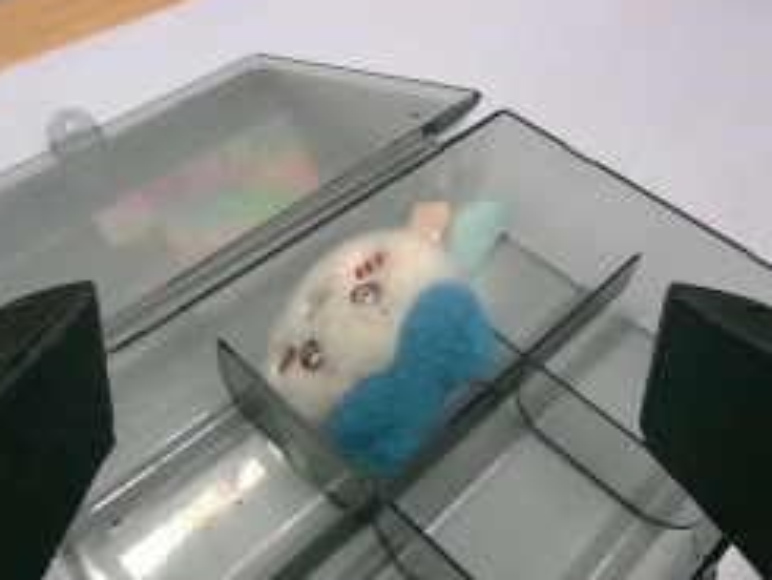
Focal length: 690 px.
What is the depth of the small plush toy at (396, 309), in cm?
18.4
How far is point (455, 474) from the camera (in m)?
0.190
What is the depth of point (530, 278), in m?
0.240
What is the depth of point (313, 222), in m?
0.190
